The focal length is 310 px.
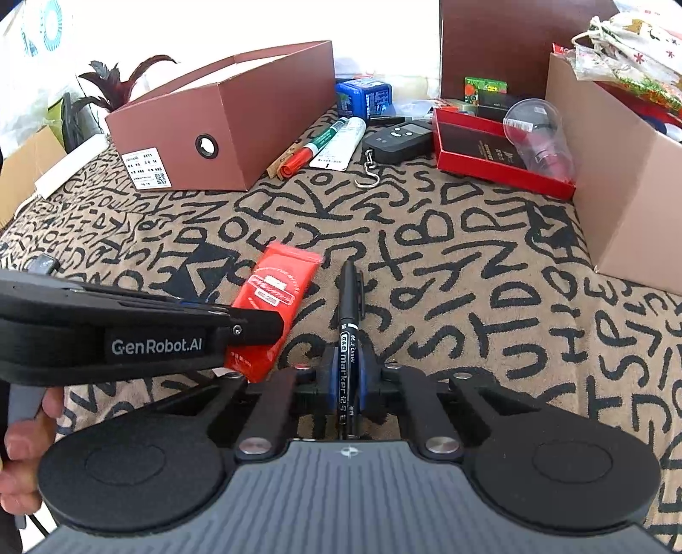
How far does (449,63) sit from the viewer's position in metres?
0.37

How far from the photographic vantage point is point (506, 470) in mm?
45

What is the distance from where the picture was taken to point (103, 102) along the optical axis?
0.43 m

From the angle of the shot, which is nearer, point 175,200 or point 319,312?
point 319,312

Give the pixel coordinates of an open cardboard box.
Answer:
(617, 170)

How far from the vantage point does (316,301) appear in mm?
195

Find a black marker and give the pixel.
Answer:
(348, 336)

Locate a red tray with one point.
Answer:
(489, 154)

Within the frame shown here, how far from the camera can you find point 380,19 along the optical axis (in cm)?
35.8

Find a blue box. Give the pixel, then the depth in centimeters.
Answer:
(362, 98), 34.1 centimeters

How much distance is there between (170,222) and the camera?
10.23 inches

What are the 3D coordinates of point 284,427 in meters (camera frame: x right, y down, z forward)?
(-0.014, 0.033, 0.064)

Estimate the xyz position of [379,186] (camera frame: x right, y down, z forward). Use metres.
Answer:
(0.026, -0.079, 0.271)

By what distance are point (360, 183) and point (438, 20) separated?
312 millimetres

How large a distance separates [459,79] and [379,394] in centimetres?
46.1

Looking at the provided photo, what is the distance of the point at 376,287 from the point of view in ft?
0.66

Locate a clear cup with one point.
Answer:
(537,136)

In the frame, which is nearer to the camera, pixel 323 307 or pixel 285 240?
pixel 323 307

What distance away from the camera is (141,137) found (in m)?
0.25

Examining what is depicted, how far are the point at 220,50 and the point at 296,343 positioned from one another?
583mm

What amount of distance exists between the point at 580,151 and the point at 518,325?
0.622ft

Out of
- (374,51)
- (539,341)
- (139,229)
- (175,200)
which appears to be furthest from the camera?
(374,51)
